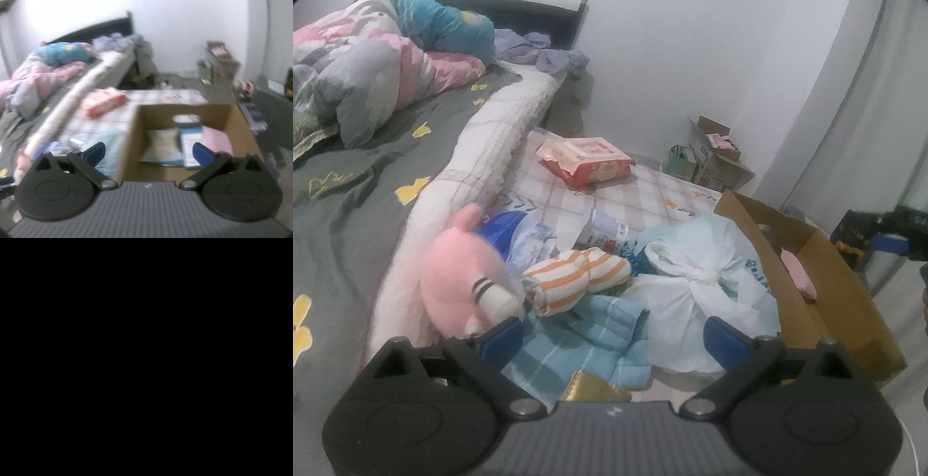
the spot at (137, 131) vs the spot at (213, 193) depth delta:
29.7 centimetres
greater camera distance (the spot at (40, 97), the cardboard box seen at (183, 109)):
the spot at (40, 97)
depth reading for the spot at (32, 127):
47.6 centimetres
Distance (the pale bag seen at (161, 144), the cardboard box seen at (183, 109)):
11.1 centimetres
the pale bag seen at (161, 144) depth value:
36.2 centimetres
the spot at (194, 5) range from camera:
128.5 centimetres
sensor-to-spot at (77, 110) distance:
60.4 centimetres
